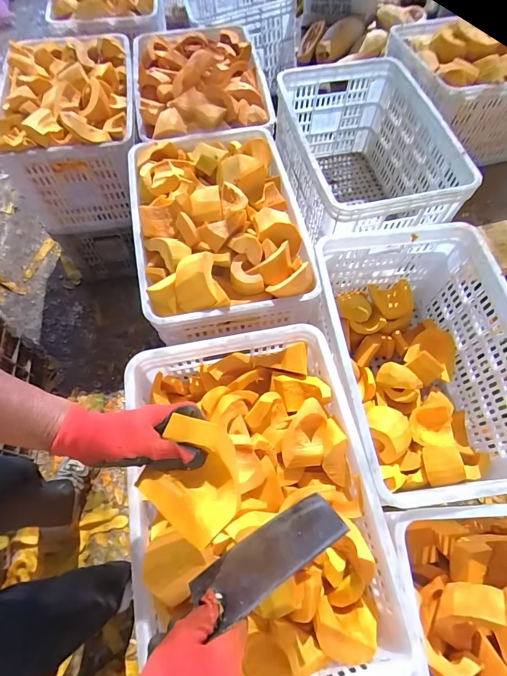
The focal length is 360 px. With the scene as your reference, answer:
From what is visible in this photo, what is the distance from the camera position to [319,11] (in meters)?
1.368

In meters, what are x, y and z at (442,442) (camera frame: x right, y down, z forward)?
(0.394, 0.217, 0.753)

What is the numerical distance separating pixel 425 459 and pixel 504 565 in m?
0.201

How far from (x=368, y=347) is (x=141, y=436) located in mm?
622

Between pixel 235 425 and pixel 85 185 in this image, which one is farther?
pixel 85 185

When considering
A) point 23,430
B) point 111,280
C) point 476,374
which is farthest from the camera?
point 111,280

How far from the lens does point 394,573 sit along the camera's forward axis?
1.604 feet

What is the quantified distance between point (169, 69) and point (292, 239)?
2.253ft

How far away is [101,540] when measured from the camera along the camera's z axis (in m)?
0.969

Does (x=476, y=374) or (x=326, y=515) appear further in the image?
(x=476, y=374)

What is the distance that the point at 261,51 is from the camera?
122.2 cm

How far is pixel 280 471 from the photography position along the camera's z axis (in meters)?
0.583

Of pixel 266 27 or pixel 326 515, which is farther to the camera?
pixel 266 27

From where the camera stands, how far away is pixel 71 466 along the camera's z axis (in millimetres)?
988

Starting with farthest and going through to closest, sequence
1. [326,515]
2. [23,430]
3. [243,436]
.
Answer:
[243,436] > [326,515] > [23,430]

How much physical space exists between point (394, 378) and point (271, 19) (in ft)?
3.851

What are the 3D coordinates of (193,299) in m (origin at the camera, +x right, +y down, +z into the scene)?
(-0.110, -0.072, 0.668)

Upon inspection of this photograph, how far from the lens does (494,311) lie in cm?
70.3

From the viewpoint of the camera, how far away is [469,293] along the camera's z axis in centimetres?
76.8

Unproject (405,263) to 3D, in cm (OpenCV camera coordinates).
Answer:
(34.8, -17.0, 82.5)

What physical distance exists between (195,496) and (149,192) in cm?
64.7

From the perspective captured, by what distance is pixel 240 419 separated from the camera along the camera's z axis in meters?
0.590

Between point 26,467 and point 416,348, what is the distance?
84.9 centimetres
